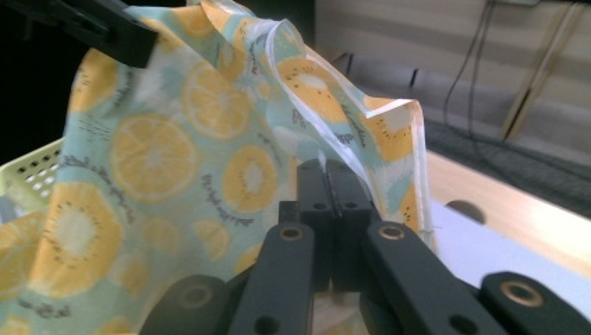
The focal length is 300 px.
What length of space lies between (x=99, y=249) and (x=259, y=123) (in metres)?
0.095

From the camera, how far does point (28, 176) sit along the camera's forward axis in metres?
0.411

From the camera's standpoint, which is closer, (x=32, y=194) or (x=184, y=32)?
(x=184, y=32)

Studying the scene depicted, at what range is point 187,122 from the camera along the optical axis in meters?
0.163

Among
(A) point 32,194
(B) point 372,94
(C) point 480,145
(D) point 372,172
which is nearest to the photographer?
(D) point 372,172

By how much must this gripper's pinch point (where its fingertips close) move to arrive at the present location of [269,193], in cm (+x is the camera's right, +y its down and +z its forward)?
(-2.2, 0.7, 4.3)

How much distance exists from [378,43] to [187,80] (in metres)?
1.561

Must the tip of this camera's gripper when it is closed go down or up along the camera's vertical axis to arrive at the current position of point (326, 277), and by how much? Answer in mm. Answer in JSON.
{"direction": "down", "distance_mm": 22}

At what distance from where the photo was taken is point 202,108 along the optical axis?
16.4 centimetres

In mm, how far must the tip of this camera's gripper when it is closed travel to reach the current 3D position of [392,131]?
61

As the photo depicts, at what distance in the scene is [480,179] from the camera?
430 mm

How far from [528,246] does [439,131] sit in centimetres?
122.4

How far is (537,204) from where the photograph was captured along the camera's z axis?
38.8 cm

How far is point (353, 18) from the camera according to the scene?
1.541 m

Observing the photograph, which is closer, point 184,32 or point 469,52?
point 184,32

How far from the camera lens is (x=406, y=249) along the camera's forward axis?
6.4cm

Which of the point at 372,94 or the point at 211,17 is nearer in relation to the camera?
the point at 211,17

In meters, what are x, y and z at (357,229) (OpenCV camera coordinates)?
(0.016, 0.016, 0.078)

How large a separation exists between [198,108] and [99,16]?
5.8 centimetres

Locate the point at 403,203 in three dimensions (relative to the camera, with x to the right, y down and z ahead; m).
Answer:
(0.048, 0.016, 0.135)

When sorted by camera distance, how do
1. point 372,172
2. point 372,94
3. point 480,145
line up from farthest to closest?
point 372,94 > point 480,145 > point 372,172

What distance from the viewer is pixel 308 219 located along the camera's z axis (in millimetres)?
78

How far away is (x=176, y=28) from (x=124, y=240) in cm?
11.2

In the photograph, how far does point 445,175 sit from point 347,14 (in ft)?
4.486

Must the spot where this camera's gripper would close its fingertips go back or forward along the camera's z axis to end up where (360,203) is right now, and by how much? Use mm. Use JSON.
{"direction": "back", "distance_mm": 32}

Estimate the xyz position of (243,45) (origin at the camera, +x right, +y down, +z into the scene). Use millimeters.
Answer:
(-27, -64, 158)

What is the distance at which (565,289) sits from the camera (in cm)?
29.9
